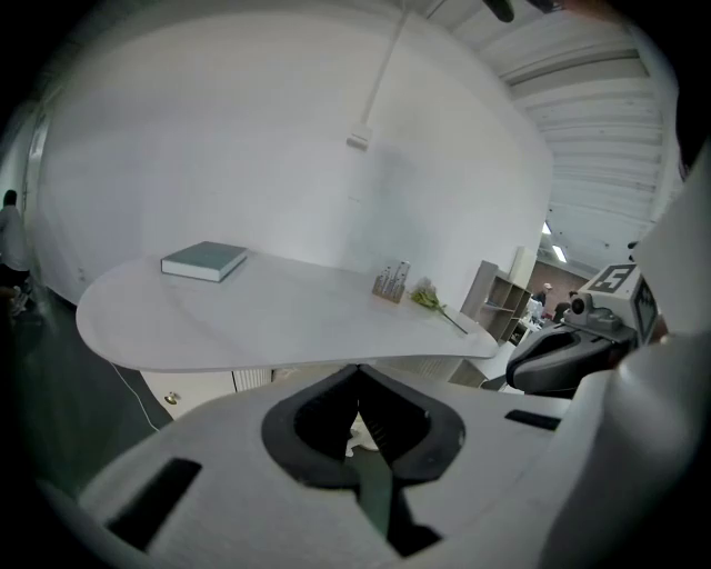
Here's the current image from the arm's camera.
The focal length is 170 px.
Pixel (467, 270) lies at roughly 985 millimetres from the camera.
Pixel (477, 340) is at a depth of 437 millimetres.
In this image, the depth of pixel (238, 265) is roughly 461 millimetres.
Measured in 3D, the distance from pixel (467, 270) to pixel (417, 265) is 422 millimetres.
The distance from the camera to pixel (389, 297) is 564 millimetres.
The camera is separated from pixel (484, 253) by 986 millimetres.
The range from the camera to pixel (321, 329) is 301 millimetres.
